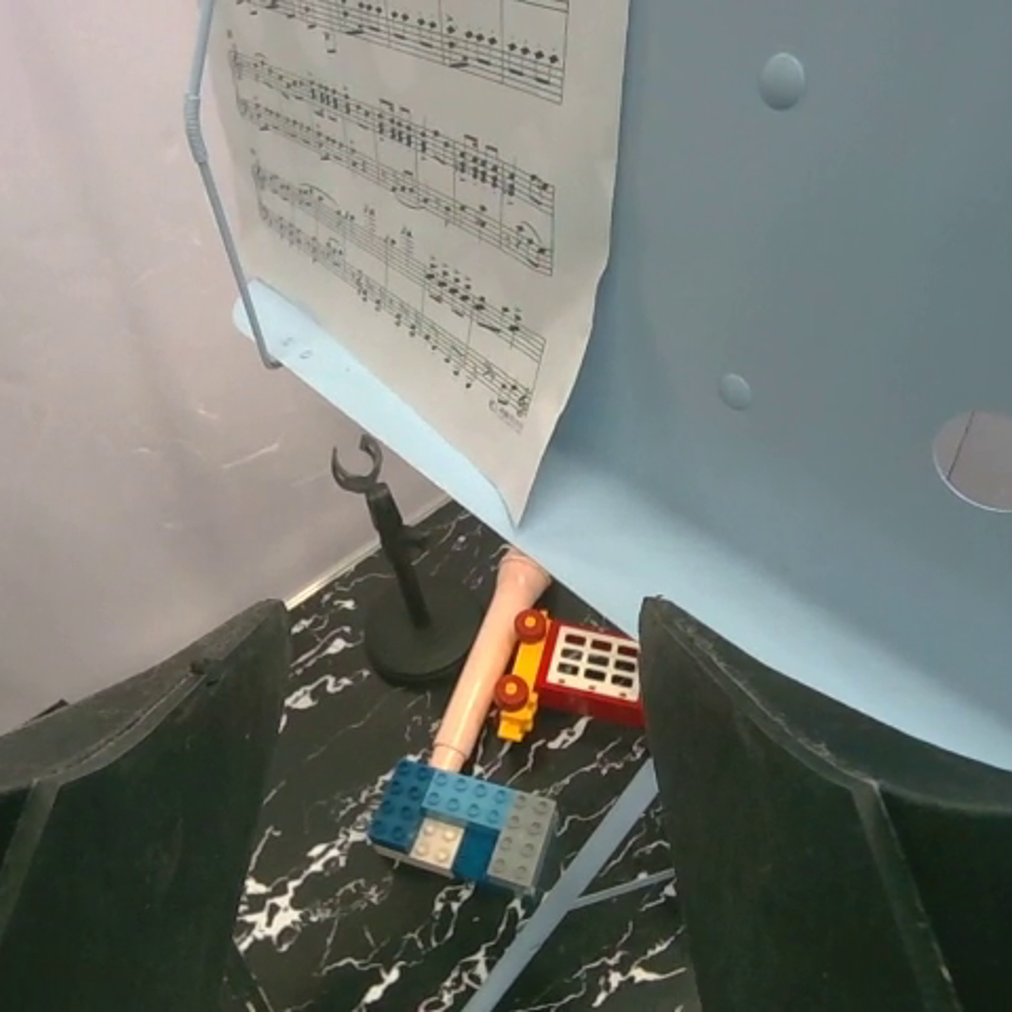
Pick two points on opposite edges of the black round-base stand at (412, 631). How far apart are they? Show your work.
Physical size ≈ 10.5 cm
Endpoints: (365, 631), (477, 631)
Apparent size = 477 - 365 = 112 px
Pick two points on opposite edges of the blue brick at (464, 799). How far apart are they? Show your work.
Physical size ≈ 6.5 cm
Endpoints: (426, 790), (509, 811)
Apparent size = sqrt((509 - 426)^2 + (811 - 790)^2) = 86 px
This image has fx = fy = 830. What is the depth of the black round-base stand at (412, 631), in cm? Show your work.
Depth = focal length * physical size / apparent size = 830 * 10.5 / 112 = 77.8 cm
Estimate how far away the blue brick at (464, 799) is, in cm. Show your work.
Depth = focal length * physical size / apparent size = 830 * 6.5 / 86 = 62.7 cm
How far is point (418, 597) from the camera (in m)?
0.730
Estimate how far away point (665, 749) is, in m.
0.130
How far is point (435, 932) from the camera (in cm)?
58.9
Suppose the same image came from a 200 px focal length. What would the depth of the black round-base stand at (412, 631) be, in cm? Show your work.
Depth = focal length * physical size / apparent size = 200 * 10.5 / 112 = 18.8 cm
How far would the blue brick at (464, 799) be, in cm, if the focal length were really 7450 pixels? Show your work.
Depth = focal length * physical size / apparent size = 7450 * 6.5 / 86 = 563.1 cm
